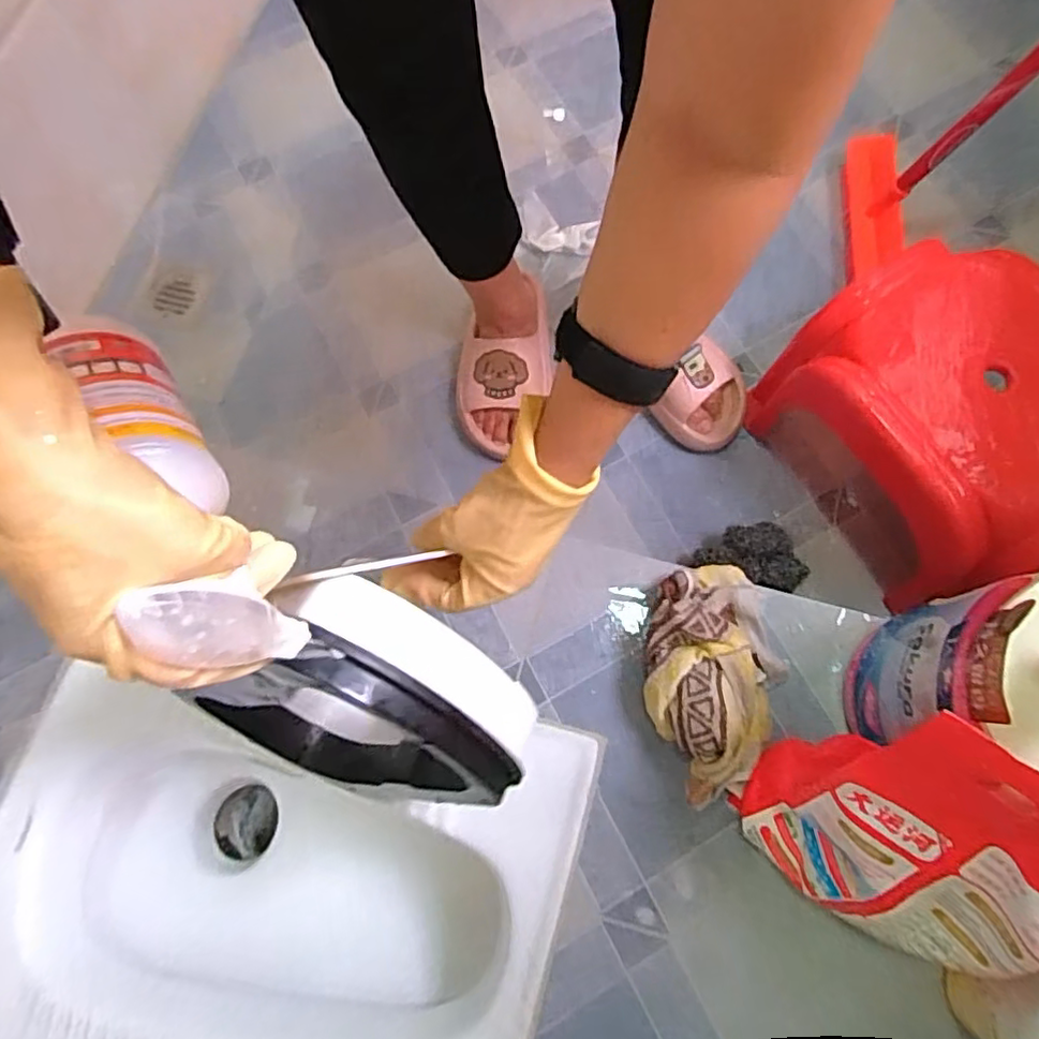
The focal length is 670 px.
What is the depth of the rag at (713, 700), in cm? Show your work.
Edges: (671, 572), (745, 783)
Actual size ≈ 19.1 cm
Size in pixels = sqrt((745 - 671)^2 + (783 - 572)^2) = 224 px
Depth = focal length * actual size / size in pixels = 670 * 19.1 / 224 = 57.1 cm
